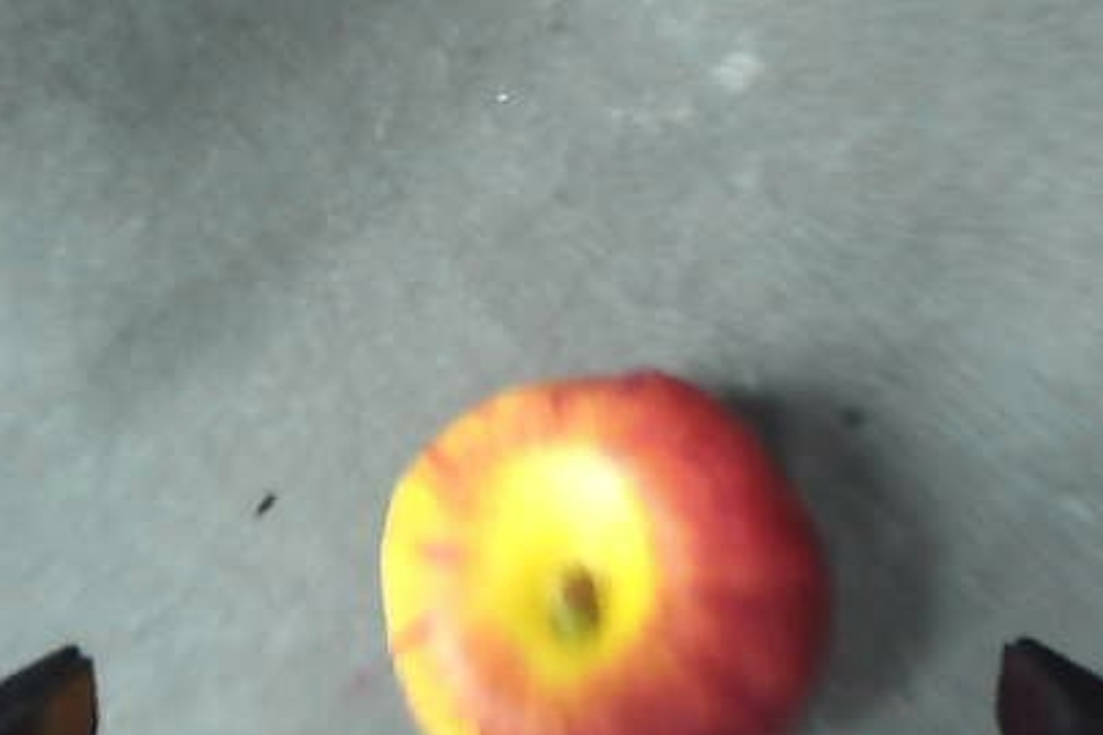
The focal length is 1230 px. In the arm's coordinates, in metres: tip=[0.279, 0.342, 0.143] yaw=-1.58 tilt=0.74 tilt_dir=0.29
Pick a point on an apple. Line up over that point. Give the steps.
Apple: pixel (607, 569)
Spot straight below the gripper: (648, 719)
Offset right in the image ≈ -0.004 m
Offset up in the image ≈ 0.021 m
Image right, in the arm's axes = (cos(yaw), sin(yaw)) = (cos(-1.58), sin(-1.58)) = (-0.009, -1.000)
Image up, in the arm's axes = (-sin(yaw), cos(yaw)) = (1.000, -0.009)
Move = offset right * image right + offset up * image up = -0.004 * (-0.009, -1.000) + 0.021 * (1.000, -0.009) = (0.021, 0.004) m
Target = tip + move = (0.279, 0.342) + (0.021, 0.004) = (0.300, 0.346) m
Distance to move = sqrt(0.021^2 + 0.004^2) = 0.021 m
Lined up before the move (within 0.02 m)? 0.021 >= 0.02, so no
